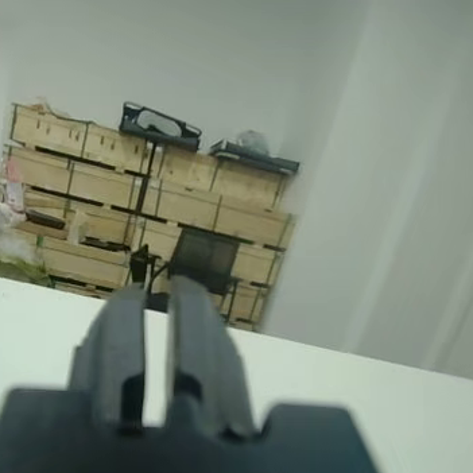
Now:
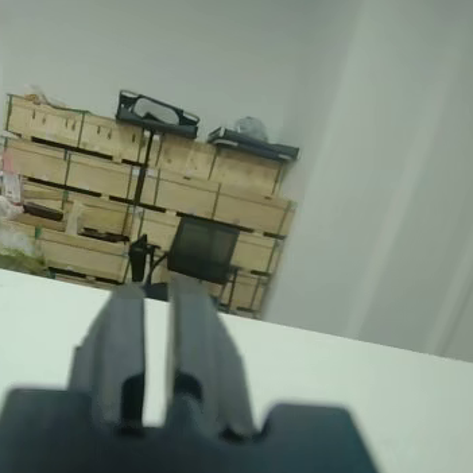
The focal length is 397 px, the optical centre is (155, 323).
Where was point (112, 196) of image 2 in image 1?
[114, 205]
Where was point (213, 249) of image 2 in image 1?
[213, 261]
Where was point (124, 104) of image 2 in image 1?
[128, 115]
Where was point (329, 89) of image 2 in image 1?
[330, 105]
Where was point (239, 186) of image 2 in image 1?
[239, 199]
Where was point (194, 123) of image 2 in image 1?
[196, 135]
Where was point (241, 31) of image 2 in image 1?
[245, 47]
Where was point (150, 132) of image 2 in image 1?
[152, 144]
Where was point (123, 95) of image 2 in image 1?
[127, 106]
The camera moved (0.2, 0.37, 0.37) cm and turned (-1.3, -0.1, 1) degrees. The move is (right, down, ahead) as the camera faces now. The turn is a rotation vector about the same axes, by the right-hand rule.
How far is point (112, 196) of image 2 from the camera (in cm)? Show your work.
Match in image 1: (114, 205)
Lens distortion: small
Without the rotation = (114, 205) rotated by (1.3, 0.1, -1) degrees = (112, 196)
Shift in x = 112 − 112 = 0 px, too small to triangulate
Estimated depth ≈ 294.5 cm
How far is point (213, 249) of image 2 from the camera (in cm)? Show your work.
Match in image 1: (213, 261)
Lens distortion: small
Without the rotation = (213, 261) rotated by (1.3, 0.1, -1) degrees = (213, 251)
Shift in y = 251 − 249 = 2 px, too small to triangulate
Estimated depth ≈ 257.7 cm
